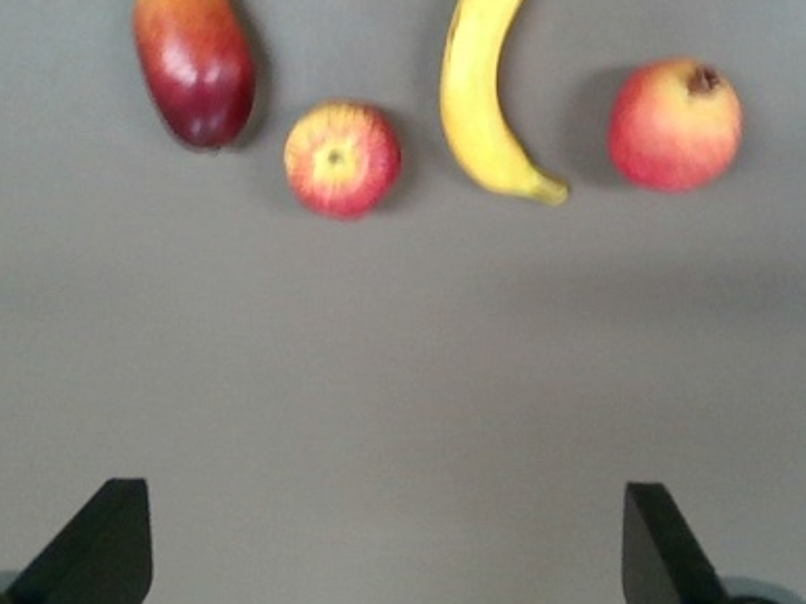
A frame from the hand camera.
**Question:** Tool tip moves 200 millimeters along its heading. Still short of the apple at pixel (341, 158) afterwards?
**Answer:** Yes

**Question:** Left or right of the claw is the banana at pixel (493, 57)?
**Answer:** Should be right.

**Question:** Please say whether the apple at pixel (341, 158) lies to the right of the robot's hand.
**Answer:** No

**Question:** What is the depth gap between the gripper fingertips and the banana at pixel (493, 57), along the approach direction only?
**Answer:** 33.9 centimeters from the fingertips.

